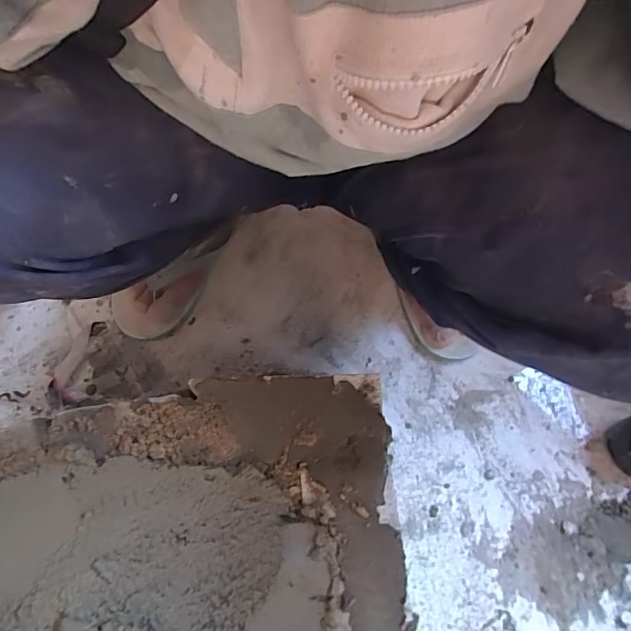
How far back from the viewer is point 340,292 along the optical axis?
0.62 meters

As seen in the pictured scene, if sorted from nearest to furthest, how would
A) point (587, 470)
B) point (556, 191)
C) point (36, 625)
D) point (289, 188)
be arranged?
point (556, 191) → point (36, 625) → point (289, 188) → point (587, 470)

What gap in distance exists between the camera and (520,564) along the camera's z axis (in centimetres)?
50.0

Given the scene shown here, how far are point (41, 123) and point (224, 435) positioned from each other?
26.1cm

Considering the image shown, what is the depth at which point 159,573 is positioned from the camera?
0.33m

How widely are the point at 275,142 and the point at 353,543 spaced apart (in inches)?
11.51

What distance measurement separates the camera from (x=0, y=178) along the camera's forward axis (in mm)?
220

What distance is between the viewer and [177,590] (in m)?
0.33

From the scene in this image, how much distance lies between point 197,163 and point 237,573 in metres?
0.30

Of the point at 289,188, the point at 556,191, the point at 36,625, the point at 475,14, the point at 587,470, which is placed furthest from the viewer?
the point at 587,470

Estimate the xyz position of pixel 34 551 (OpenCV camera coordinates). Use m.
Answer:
(-0.218, 0.183, 0.325)

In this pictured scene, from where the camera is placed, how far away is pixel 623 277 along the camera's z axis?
0.23 meters

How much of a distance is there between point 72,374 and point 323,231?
1.252 ft

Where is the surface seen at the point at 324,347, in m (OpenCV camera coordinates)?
(0.007, 0.041, 0.588)

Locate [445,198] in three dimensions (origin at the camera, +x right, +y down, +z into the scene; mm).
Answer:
(80, -75, 316)

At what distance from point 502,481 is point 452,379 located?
0.399 ft

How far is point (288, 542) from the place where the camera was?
34.4 centimetres

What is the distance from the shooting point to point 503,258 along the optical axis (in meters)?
0.28

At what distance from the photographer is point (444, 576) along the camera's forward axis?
1.608 ft

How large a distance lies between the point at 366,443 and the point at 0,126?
1.083 feet

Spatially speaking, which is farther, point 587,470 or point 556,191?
point 587,470

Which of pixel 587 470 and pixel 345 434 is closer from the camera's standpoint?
pixel 345 434
